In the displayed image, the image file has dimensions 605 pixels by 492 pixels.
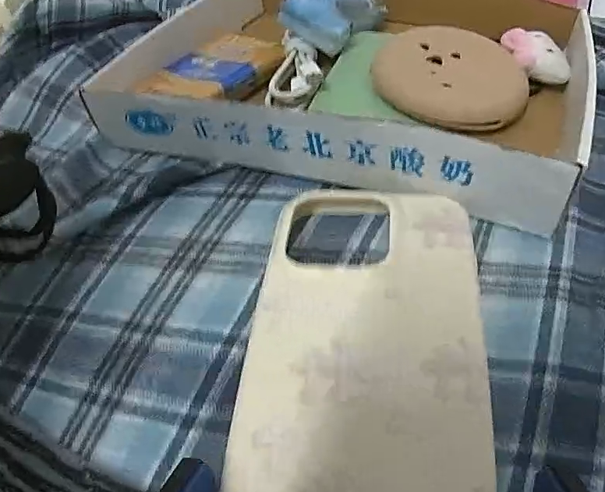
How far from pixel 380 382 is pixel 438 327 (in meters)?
0.026

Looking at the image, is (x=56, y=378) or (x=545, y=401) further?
(x=56, y=378)

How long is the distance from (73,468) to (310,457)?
0.080 metres

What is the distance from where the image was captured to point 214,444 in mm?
137

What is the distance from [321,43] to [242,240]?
138 mm

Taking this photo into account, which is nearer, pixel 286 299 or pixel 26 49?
pixel 286 299

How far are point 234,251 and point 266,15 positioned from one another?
0.248m

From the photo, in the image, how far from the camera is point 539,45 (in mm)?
235

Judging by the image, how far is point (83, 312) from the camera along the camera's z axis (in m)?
0.183

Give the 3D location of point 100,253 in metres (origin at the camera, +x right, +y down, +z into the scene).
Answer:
(-0.091, 0.000, 0.205)

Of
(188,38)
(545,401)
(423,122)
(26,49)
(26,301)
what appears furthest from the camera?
(26,49)

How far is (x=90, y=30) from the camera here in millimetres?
391

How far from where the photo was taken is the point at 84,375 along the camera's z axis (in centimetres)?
16.2

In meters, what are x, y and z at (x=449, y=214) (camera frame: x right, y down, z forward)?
(0.054, -0.013, 0.174)

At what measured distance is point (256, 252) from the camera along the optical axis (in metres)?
0.189

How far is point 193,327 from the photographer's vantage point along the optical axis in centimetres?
16.9

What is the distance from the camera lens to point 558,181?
0.150 metres
